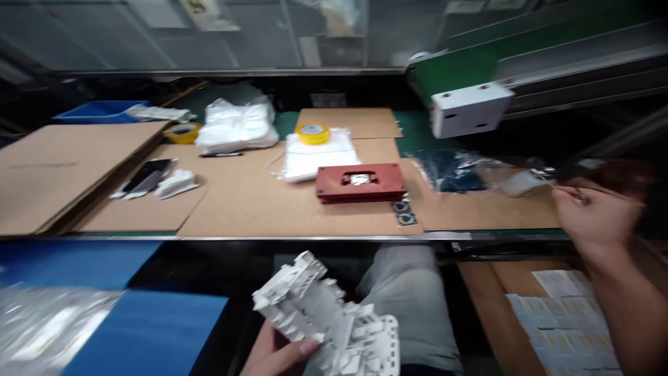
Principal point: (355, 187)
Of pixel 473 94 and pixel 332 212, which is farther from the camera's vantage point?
pixel 332 212

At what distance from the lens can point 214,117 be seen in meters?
0.613

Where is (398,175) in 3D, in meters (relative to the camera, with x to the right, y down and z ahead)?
(0.104, -0.039, 0.408)

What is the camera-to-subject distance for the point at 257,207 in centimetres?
41.6

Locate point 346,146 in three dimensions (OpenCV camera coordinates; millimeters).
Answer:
(-31, -181, 562)

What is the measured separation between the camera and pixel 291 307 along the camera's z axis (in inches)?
7.33

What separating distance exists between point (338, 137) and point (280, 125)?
26.0 centimetres

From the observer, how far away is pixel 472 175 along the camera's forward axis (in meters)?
0.464

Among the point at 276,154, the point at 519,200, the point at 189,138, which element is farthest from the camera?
the point at 189,138

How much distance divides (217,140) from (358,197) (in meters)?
0.503

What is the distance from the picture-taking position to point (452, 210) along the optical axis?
15.91 inches

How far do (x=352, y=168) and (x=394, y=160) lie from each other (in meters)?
0.168

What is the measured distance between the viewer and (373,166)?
423mm

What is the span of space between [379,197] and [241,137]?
49.4 cm

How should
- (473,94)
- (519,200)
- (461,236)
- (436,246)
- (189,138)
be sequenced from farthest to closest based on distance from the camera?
(436,246), (189,138), (519,200), (461,236), (473,94)

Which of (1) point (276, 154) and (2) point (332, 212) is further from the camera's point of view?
(1) point (276, 154)

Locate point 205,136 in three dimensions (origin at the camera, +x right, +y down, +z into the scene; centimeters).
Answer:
(-47.1, -21.2, 52.6)

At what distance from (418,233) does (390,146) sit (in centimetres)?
37.9

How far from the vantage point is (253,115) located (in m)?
0.584

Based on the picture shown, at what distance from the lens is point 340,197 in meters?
0.388

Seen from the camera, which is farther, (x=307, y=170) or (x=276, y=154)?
(x=276, y=154)

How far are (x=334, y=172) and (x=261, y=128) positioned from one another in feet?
1.150

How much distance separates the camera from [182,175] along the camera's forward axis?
46.9 cm
